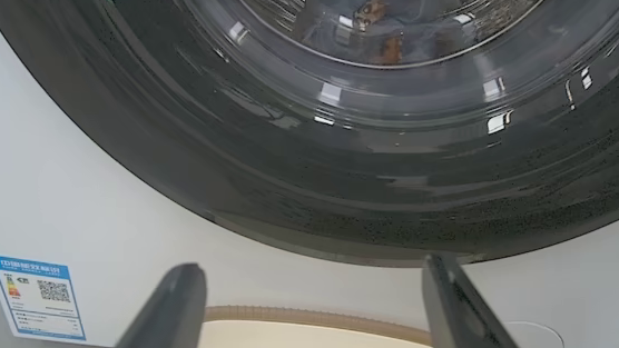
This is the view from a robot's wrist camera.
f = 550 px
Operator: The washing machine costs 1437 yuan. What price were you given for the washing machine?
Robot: The price given for the washing machine is 1437 yuan.
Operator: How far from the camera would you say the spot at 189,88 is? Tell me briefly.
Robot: Its depth is about 33.5 cm.
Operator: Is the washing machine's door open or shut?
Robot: The washing machine's door is shut.
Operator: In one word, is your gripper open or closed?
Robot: Open
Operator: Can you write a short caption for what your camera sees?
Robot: A robot's gripper reaches toward the front of a white washing machine with a dark round door.
